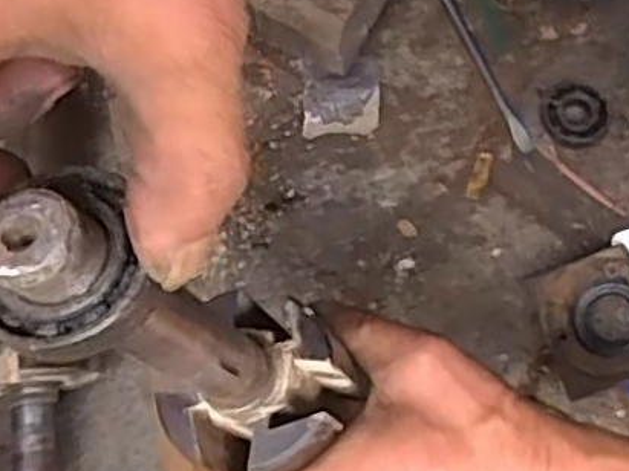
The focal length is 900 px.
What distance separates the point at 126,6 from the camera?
0.180m

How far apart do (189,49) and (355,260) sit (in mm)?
444

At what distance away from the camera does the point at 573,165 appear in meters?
0.617

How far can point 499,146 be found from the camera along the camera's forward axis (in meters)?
0.633

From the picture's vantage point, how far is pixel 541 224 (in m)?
0.611

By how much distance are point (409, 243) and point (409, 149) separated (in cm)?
7.0

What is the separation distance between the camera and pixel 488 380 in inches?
15.49

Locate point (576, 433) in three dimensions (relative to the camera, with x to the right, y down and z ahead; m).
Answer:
(0.113, 0.085, 0.385)

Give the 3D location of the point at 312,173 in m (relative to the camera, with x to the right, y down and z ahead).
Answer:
(0.000, -0.044, 0.642)

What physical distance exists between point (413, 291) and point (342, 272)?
0.167ft

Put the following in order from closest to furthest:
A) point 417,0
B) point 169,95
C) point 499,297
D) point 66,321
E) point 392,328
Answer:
1. point 169,95
2. point 66,321
3. point 392,328
4. point 499,297
5. point 417,0

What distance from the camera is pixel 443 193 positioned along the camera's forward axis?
62.8cm

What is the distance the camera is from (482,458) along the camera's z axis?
0.380 meters

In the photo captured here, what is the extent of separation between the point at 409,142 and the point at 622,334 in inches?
7.80

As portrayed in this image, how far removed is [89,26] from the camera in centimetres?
18.0

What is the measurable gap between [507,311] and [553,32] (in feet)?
0.706

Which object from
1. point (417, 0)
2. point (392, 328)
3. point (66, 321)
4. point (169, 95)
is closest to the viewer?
point (169, 95)

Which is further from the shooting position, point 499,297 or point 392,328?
point 499,297

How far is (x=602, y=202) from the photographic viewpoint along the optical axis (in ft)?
1.997

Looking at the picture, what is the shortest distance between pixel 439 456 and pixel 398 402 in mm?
28

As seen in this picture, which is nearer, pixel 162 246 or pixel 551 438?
pixel 162 246

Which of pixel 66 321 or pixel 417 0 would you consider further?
pixel 417 0

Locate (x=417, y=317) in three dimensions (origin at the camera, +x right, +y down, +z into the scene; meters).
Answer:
(0.070, 0.055, 0.608)
